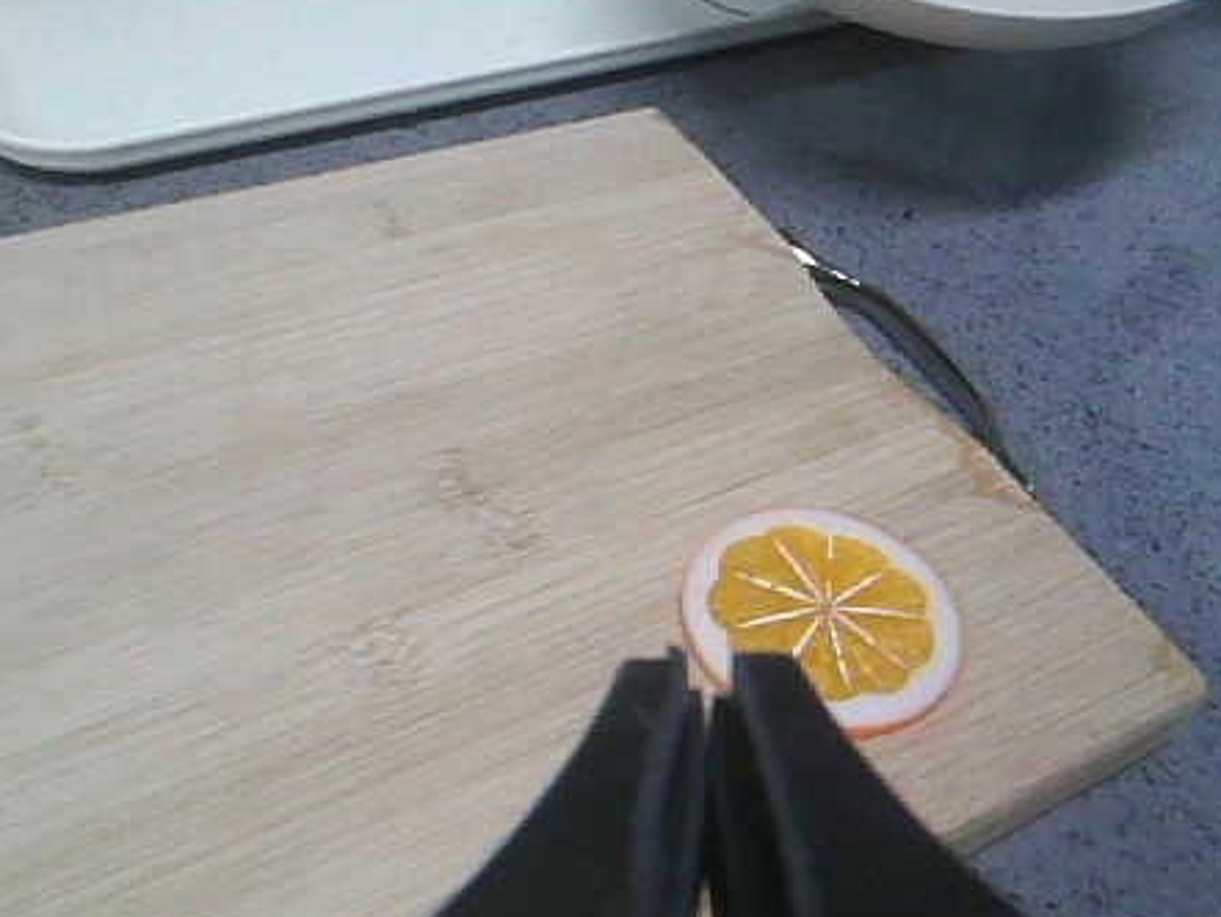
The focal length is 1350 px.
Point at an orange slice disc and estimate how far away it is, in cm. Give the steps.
Position in the image: (819, 586)
Edges: (692, 568), (957, 664)
Apparent span = sqrt((957 - 692)^2 + (664 - 568)^2) = 282 px
Actual span: about 5.9 cm
Depth = focal length * actual span / apparent span = 1350 * 5.9 / 282 = 28.2 cm
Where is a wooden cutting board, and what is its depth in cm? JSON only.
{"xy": [258, 520], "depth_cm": 28.7}
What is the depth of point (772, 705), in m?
0.11
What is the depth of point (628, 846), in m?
0.09
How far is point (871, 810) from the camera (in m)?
0.09
